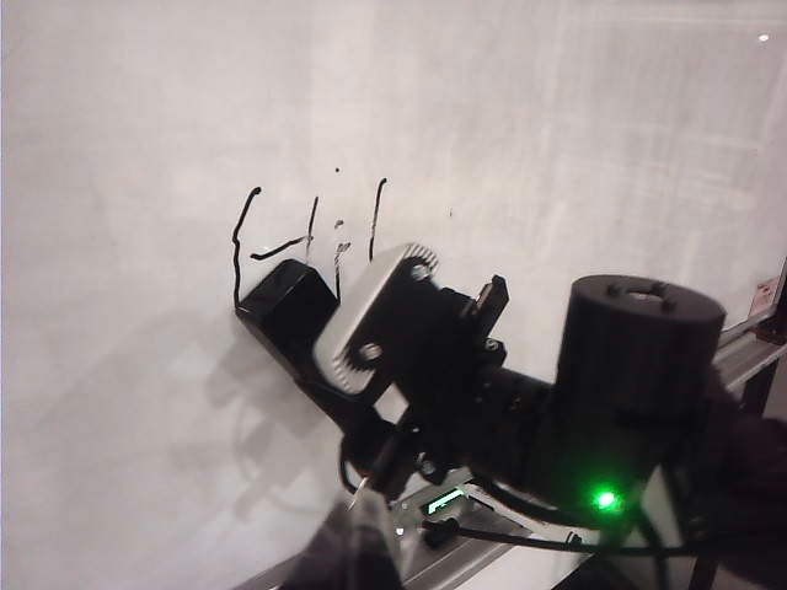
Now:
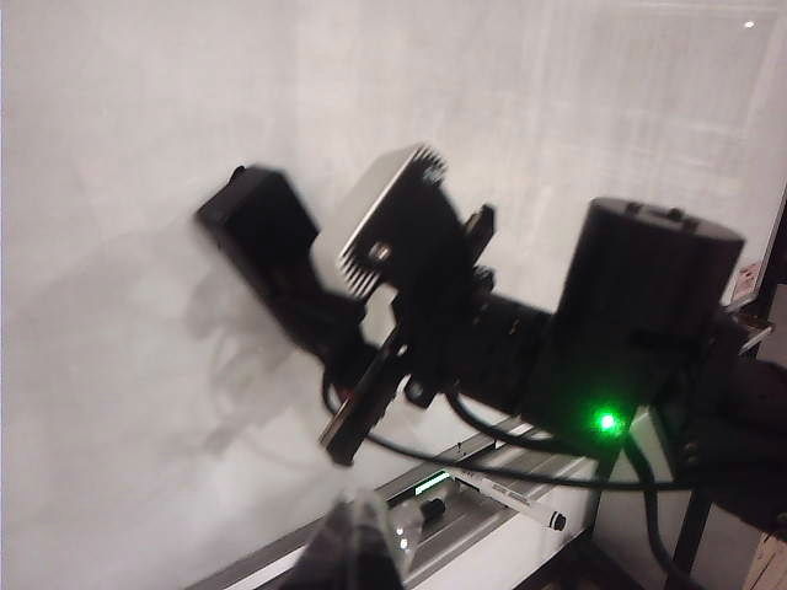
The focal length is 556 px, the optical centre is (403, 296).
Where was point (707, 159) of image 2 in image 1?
[723, 174]
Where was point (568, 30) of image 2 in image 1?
[581, 48]
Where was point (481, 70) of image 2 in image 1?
[494, 90]
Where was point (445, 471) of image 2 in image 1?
[458, 488]
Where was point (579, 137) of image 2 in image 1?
[593, 153]
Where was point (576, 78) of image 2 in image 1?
[589, 95]
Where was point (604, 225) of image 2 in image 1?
moved
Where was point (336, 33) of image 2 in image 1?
[351, 56]
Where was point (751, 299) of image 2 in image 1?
[769, 314]
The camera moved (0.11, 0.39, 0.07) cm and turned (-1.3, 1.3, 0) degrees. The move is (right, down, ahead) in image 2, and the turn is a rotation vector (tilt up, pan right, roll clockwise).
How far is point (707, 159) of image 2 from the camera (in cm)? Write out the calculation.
Match in image 1: (723, 174)
Lens distortion: small
With the camera's turn undone = (723, 174) rotated by (1.3, -1.3, 0) degrees = (708, 162)
Shift in y = 162 - 159 = 3 px, too small to triangulate
Depth by eye: about 68.5 cm
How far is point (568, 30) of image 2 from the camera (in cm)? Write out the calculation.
Match in image 1: (581, 48)
Lens distortion: small
With the camera's turn undone = (581, 48) rotated by (1.3, -1.3, 0) degrees = (569, 35)
Shift in y = 35 - 30 = 5 px, too small to triangulate
Depth by eye: about 44.8 cm
